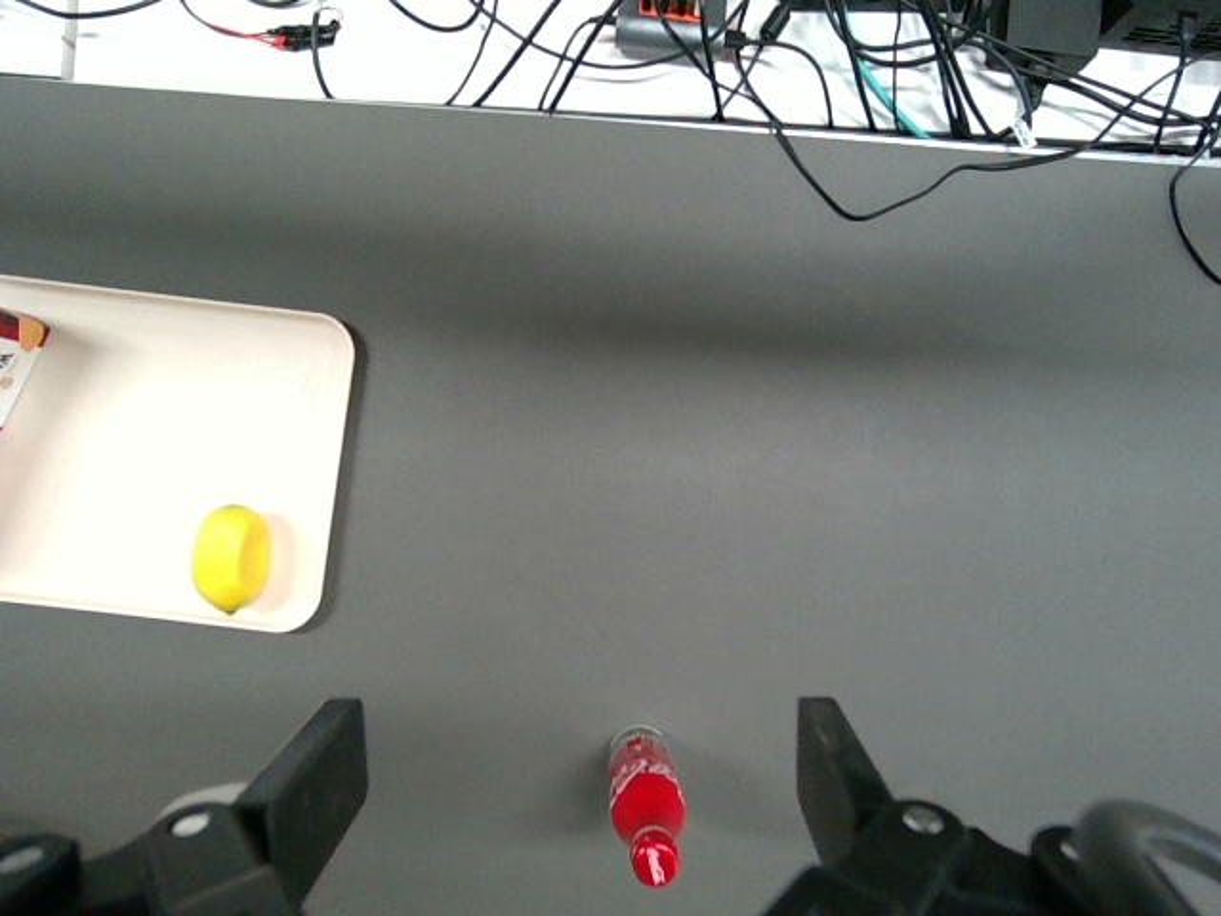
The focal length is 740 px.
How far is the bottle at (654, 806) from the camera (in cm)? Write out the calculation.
Physical span ≈ 5.0 cm
Edge pixels: (609, 806), (683, 806)
Span in the image = 683 - 609 = 74 px
Distance = focal length * physical span / span in the image = 740 * 5.0 / 74 = 50.0 cm
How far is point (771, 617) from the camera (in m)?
0.63
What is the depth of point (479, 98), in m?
0.74
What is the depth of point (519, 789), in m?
0.61
